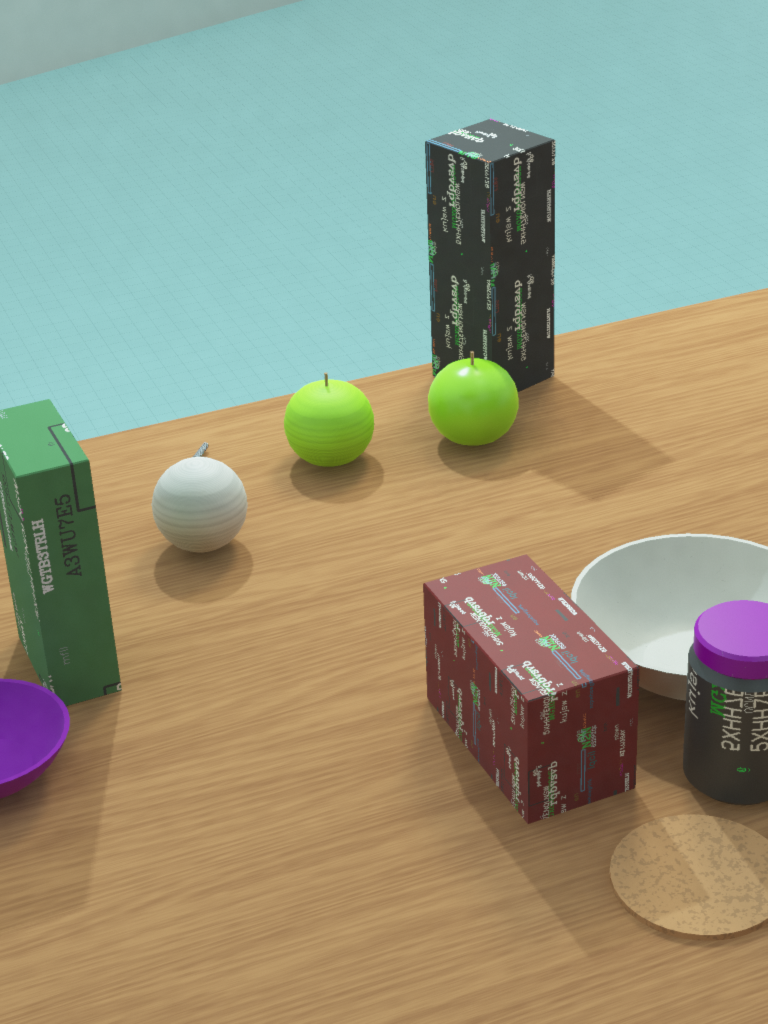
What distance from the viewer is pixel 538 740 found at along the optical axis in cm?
99.8

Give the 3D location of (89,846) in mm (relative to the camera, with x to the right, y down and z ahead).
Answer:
(-161, 183, 1025)

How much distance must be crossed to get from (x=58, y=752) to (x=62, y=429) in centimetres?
18.8

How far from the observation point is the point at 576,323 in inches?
135.81

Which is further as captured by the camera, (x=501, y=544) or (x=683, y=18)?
(x=683, y=18)

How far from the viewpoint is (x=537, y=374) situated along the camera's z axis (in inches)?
58.00

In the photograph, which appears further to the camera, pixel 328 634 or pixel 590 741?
pixel 328 634

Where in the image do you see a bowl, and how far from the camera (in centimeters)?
[667,597], 118.3 centimeters

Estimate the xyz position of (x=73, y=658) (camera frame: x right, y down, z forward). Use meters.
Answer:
(-0.186, 0.088, 1.122)

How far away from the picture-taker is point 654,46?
15.960 feet

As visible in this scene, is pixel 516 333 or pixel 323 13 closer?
pixel 516 333

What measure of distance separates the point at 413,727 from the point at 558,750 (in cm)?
12.3

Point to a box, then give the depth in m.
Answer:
[492,249], 1.386 m

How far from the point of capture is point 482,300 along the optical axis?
1.414 metres

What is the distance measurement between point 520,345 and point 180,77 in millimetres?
3562

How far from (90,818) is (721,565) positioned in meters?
0.424

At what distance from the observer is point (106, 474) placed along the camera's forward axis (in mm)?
1382

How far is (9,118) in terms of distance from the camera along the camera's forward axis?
4589mm

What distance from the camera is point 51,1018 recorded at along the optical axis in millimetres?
917
